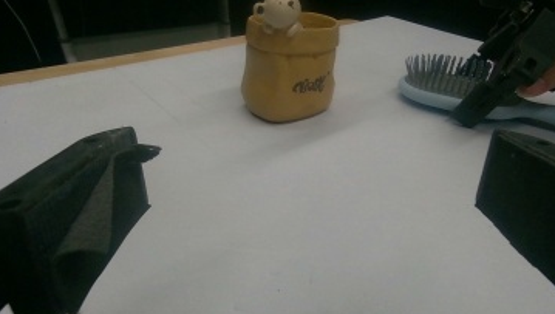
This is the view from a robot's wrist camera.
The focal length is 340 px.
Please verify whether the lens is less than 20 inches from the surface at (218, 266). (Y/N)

Y

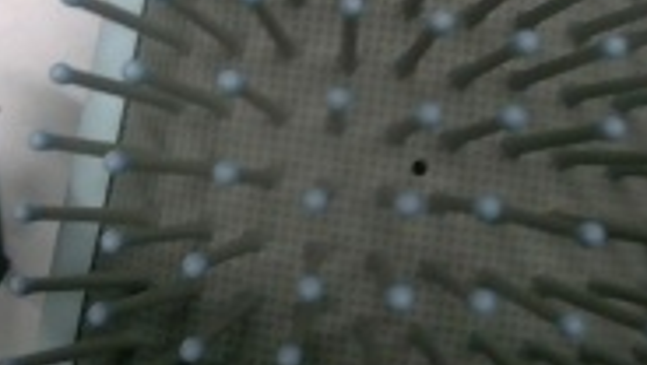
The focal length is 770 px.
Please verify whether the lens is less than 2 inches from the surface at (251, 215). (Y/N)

N

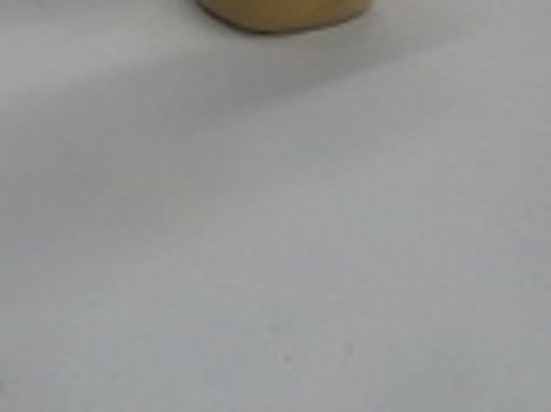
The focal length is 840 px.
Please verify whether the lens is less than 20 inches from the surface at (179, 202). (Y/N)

Y

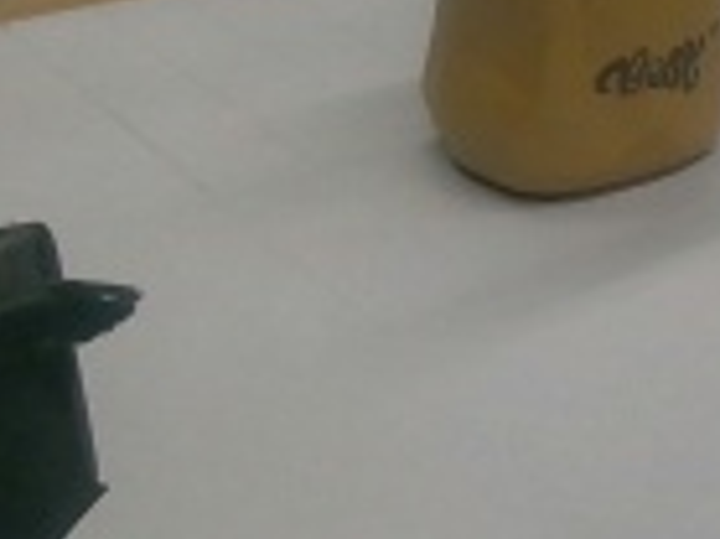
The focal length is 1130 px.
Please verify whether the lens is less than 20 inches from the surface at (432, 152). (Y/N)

Y

